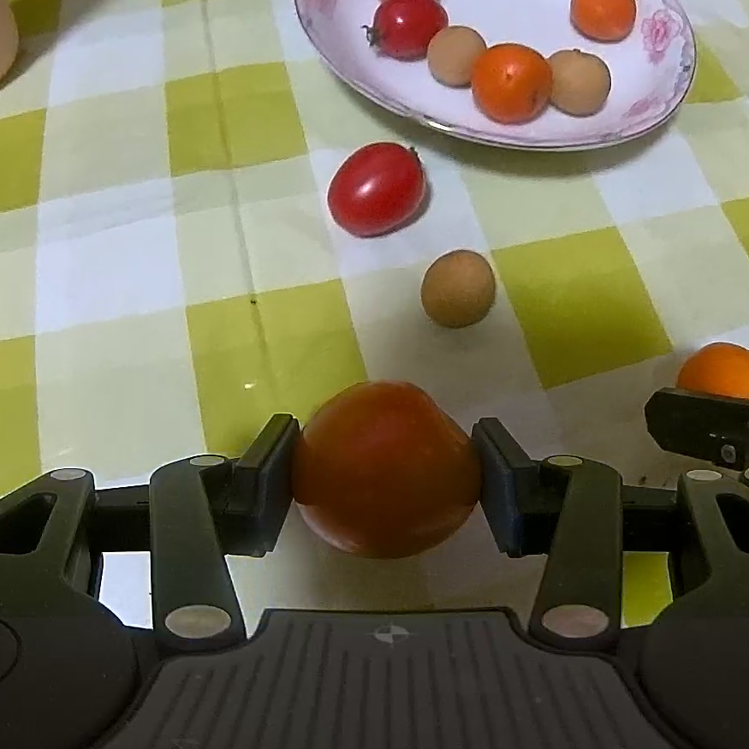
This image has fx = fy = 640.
To place the larger orange-red tomato at 384,473 at the yellow-green checked cloth at 99,264, the robot would have to move it horizontally to the left in the image.
the depth move for the larger orange-red tomato at 384,473 to reach the yellow-green checked cloth at 99,264, relative to the camera, is farther
The vertical direction in the picture that takes the yellow-green checked cloth at 99,264 to the larger orange-red tomato at 384,473 is down.
